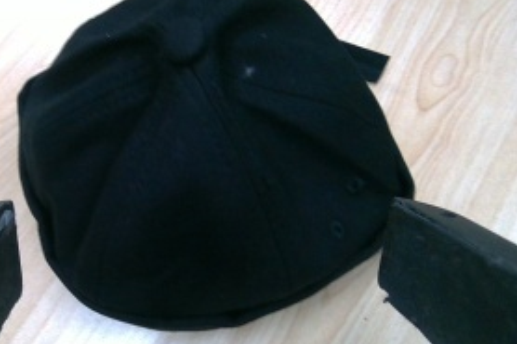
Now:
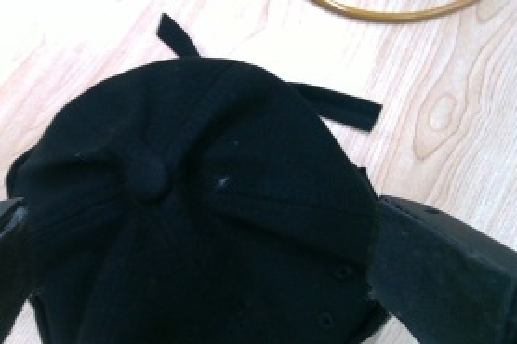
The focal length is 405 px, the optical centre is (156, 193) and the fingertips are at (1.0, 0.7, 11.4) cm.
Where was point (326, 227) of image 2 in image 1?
[343, 129]
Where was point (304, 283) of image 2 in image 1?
[319, 185]
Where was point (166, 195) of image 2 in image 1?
[200, 58]
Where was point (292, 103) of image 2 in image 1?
[313, 14]
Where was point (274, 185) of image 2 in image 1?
[297, 81]
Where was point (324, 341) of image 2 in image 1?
[336, 247]
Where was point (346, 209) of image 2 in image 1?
[363, 116]
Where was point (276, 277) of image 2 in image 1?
[293, 175]
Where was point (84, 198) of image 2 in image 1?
[110, 81]
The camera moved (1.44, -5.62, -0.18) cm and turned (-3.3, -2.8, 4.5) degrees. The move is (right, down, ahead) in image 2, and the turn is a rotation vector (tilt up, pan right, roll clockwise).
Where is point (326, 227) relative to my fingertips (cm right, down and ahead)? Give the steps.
Same point in image 1: (343, 129)
Lens distortion: small
Corrected for the turn = (343, 129) rotated by (3.3, 2.8, -4.5) degrees = (363, 87)
Shift in y = 87 - 227 = -140 px
Pixels from centre = 87 - 193 = -106 px
Depth = (focal length · move down - pixels from centre · move ahead) / shift = (405 · (-5.62) - (-106) · (-0.18)) / (-140) = (-2276.1 - 19.08) / (-140) = -2295.18 / (-140) = 16.4 cm
Right of the camera = (x - centre x) · depth / focal length = (326 - 156) · 16.4 / 405 = 6.9 cm
Down from the camera = (y - centre y) · depth / focal length = (227 - 193) · 16.4 / 405 = 1.4 cm
Offset = (right, down, depth) - fingertips = (6.9, 1.4, 16.4) - (1.0, 0.7, 11.4) = (5.9, 0.7, 5.0) cm
Between the fingers? no
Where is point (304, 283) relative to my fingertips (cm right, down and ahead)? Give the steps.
Same point in image 1: (319, 185)
Lens distortion: small
Corrected for the turn = (319, 185) rotated by (3.3, 2.8, -4.5) degrees = (341, 147)
Shift in y = 147 - 283 = -136 px
Pixels from centre = 147 - 193 = -46 px
Depth = (focal length · move down - pixels from centre · move ahead) / shift = (405 · (-5.62) - (-46) · (-0.18)) / (-136) = (-2276.1 - 8.28) / (-136) = -2284.38 / (-136) = 16.8 cm
Right of the camera = (x - centre x) · depth / focal length = (304 - 156) · 16.8 / 405 = 6.1 cm
Down from the camera = (y - centre y) · depth / focal length = (283 - 193) · 16.8 / 405 = 3.7 cm
Offset = (right, down, depth) - fingertips = (6.1, 3.7, 16.8) - (1.0, 0.7, 11.4) = (5.1, 3.0, 5.4) cm
Between the fingers? no
